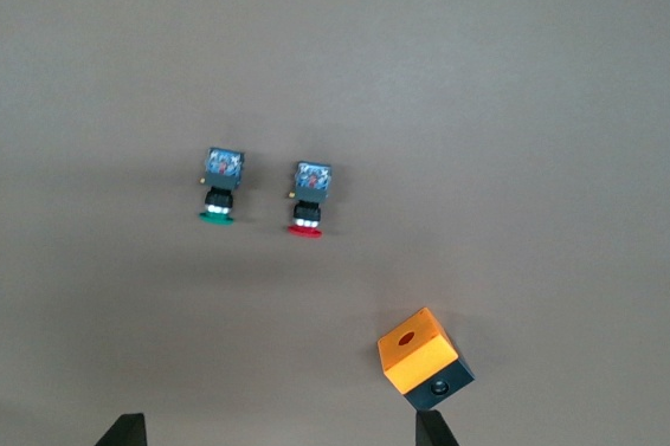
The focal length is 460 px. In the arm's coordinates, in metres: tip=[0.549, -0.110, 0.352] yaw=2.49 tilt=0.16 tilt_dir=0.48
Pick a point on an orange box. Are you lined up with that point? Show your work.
Orange box: pixel (424, 359)
Where the gripper would land: (320, 223)
Error right in the image ≈ 0.110 m
Error up in the image ≈ -0.129 m
Image right, in the arm's axes = (cos(yaw), sin(yaw)) = (cos(2.49), sin(2.49)) = (-0.795, 0.606)
Image up, in the arm's axes = (-sin(yaw), cos(yaw)) = (-0.606, -0.795)
Move = error right × image right + error up × image up = 0.110 × (-0.795, 0.606) + (-0.129) × (-0.606, -0.795) = (-0.009, 0.169) m
Goal = tip + move = (0.549, -0.110) + (-0.009, 0.169) = (0.540, 0.059) m
Distance to move = √((-0.009)² + 0.169²) = 0.169 m
Lined up (within 0.02 m)? 0.169 ≥ 0.02, so no
